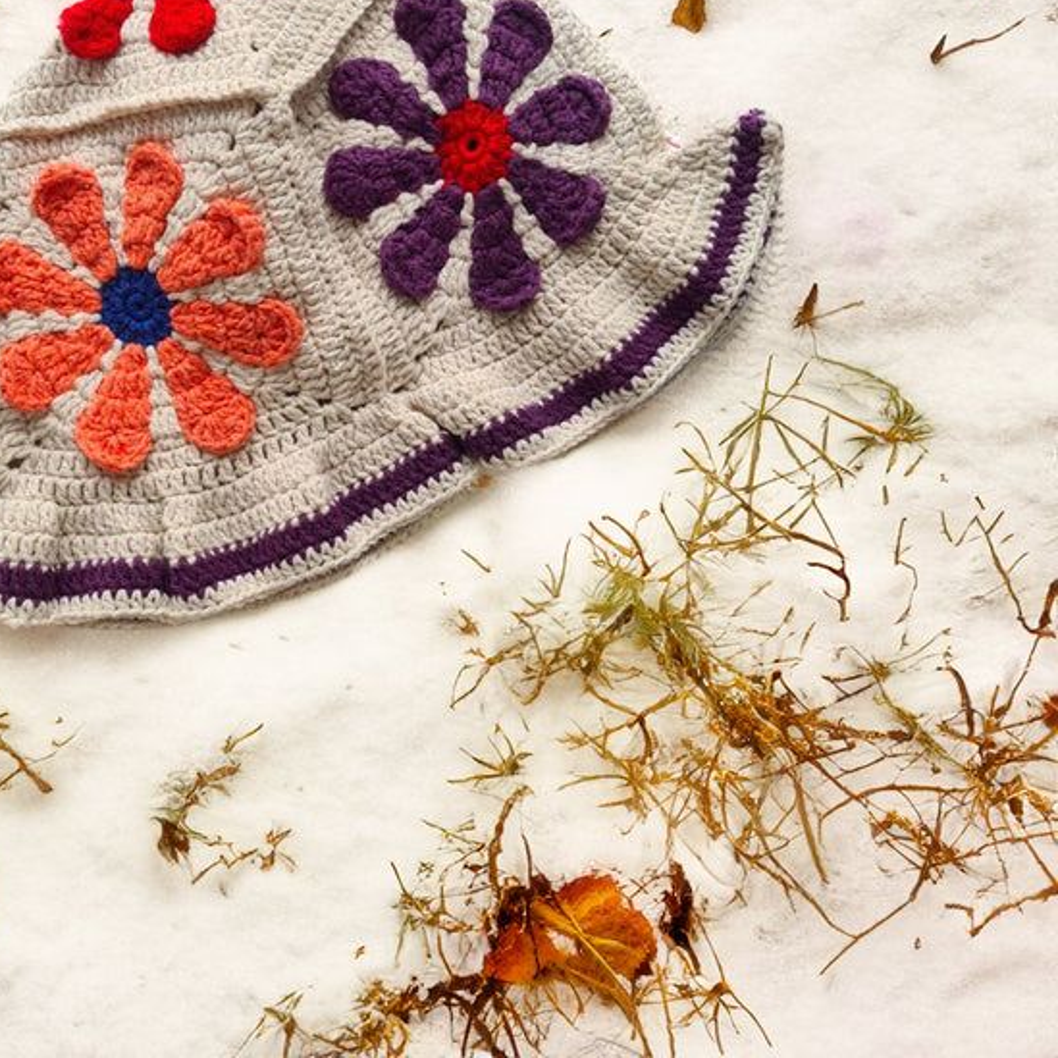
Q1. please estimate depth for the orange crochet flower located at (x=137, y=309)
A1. 65.8 centimetres

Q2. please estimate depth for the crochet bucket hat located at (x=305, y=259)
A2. 65.1 centimetres

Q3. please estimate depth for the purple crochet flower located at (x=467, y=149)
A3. 66.0 centimetres

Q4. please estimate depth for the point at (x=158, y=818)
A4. 65.3 centimetres

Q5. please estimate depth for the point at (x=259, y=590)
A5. 65.6 centimetres

